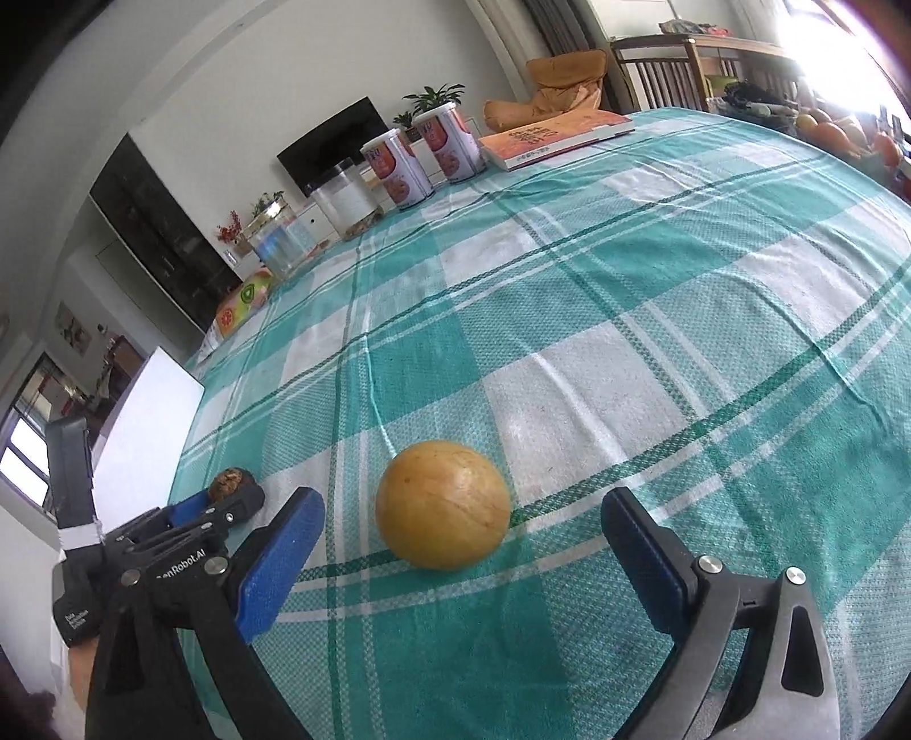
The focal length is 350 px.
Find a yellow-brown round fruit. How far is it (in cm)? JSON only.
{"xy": [441, 494], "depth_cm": 10.4}
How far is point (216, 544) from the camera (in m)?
0.136
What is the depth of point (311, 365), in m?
0.282
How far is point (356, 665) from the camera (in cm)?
11.0
